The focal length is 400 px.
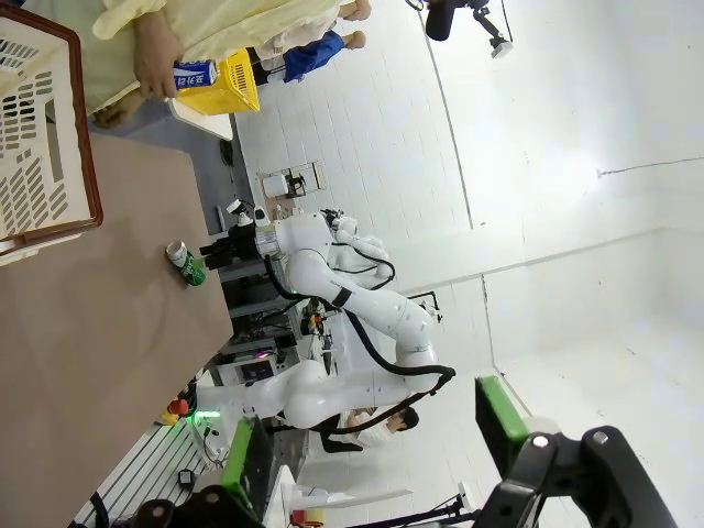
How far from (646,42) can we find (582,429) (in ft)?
14.386

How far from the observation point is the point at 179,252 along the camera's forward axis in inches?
36.02

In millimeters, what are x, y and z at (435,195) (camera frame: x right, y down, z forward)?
(908, -841, 4294)

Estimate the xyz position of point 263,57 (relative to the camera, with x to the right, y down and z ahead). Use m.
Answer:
(-0.590, -1.407, 2.326)

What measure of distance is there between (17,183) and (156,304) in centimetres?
48.2

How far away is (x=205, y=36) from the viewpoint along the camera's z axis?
1.904ft

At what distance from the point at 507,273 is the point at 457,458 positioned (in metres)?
2.176

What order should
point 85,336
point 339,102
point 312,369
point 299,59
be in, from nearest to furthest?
point 85,336, point 312,369, point 299,59, point 339,102

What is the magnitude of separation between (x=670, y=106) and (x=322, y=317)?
4.516 metres

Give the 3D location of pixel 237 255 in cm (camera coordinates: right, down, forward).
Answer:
(-28.2, -3.8, 94.2)

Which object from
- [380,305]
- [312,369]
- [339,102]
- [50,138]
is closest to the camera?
[50,138]

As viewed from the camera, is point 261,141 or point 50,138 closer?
point 50,138

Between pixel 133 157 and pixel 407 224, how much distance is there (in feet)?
12.338

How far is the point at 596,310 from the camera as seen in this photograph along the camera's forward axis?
4.398 meters

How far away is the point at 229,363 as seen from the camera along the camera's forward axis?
114.41 inches

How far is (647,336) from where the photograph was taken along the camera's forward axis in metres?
3.950

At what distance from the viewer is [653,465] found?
7.361ft

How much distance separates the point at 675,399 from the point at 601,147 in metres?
2.973

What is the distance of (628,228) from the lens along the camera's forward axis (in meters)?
4.139

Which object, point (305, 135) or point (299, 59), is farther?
point (305, 135)

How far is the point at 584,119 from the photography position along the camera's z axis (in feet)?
12.905

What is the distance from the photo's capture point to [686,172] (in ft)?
10.983

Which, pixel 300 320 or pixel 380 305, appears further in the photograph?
pixel 300 320
